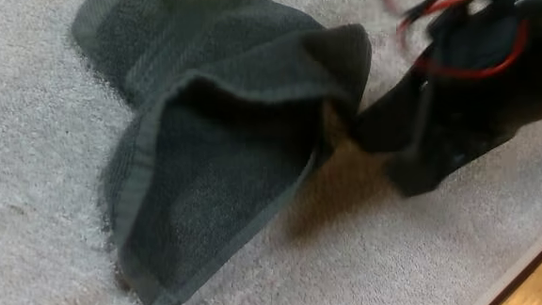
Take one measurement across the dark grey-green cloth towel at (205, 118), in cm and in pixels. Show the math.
Real size: about 17.4 cm
Endpoints: (87, 0), (287, 200)
Size in the image = sqrt((287 - 87)^2 + (200 - 0)^2) = 283 px
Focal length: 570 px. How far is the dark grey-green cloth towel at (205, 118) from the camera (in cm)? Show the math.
Distance = focal length * real size / size in the image = 570 * 17.4 / 283 = 35.0 cm
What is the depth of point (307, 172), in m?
0.362
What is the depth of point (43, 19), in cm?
34.5
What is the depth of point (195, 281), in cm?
31.4
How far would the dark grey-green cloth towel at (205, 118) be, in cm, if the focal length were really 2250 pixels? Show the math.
Distance = focal length * real size / size in the image = 2250 * 17.4 / 283 = 138.3 cm
